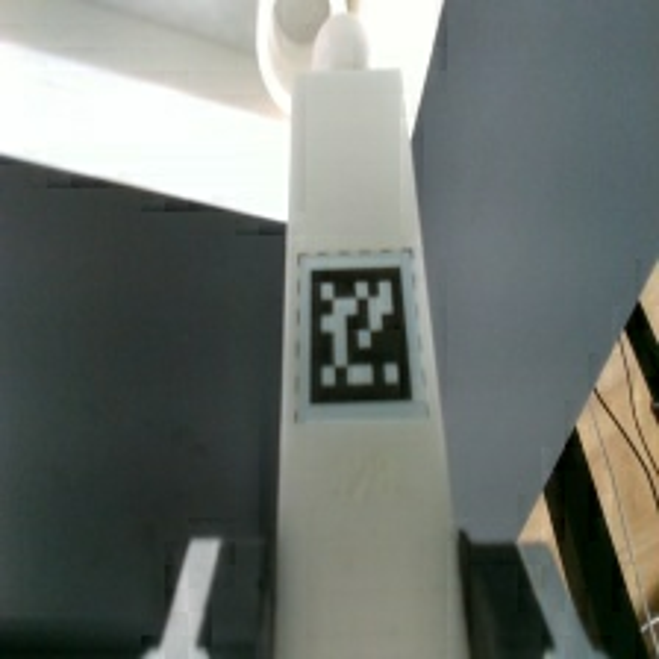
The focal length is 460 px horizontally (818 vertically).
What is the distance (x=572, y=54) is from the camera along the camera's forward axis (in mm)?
208

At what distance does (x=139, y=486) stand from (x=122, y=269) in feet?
0.351

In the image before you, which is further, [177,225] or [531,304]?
[531,304]

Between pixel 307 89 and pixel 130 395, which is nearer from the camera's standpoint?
pixel 307 89

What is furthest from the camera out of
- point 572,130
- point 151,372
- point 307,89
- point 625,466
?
point 625,466

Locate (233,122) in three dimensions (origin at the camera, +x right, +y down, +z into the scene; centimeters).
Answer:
(-3.9, -4.4, 18.1)

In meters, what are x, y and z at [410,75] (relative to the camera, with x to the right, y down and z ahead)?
(0.029, -0.053, 0.174)

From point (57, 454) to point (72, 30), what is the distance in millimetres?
173

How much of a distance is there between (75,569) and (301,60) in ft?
0.924

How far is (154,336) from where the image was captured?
0.833 ft

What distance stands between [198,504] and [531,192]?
23.7 centimetres

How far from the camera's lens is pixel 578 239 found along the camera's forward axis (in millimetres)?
254

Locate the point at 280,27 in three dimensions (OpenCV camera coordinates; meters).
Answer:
(-0.021, -0.066, 0.185)

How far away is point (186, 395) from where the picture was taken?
27.5 centimetres

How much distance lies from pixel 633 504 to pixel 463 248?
1859 mm

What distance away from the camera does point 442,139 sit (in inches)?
8.67

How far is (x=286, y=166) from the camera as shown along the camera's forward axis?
19.0cm

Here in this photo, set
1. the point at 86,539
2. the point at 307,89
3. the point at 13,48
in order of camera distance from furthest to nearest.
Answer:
the point at 86,539 > the point at 13,48 > the point at 307,89

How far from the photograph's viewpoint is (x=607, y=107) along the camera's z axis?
0.726ft

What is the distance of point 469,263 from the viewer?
25.4 cm

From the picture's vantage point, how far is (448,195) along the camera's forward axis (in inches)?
9.22

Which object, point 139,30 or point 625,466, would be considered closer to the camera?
point 139,30

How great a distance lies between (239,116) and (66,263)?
111 millimetres
